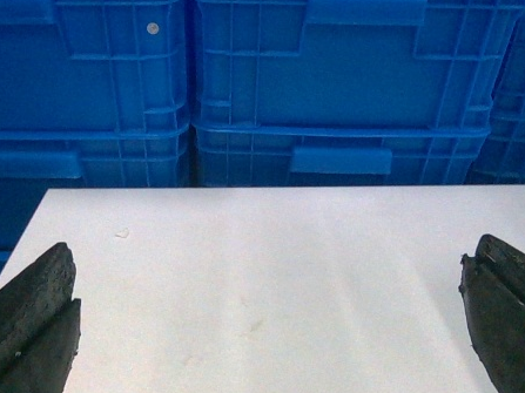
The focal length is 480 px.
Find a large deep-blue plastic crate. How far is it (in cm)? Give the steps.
Location: (388, 34)
Edge pixels: (196, 26), (512, 29)
Span in the image = √((512 - 196)² + (29 - 26)²) = 316 px
Real span ≈ 30.2 cm
Distance = focal length · real span / span in the image = 480 · 30.2 / 316 = 45.9 cm
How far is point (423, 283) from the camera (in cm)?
38.4
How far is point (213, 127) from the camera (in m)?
0.497
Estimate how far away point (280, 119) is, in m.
0.496
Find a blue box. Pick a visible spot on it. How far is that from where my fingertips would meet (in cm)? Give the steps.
Where the fingertips would meet: pixel (275, 260), depth ≈ 10.0 cm
Blue box: pixel (264, 155), depth ≈ 51.4 cm
Ahead = object depth - fingertip depth = 51.4 - 10.0 = 41.4 cm
Right of the fingertips ≈ 2.4 cm
Down from the fingertips ≈ -2.1 cm
Straight-line distance = √(ahead² + right² + down²) = √(41.4² + 2.4² + (-2.1)²) = 41.5 cm
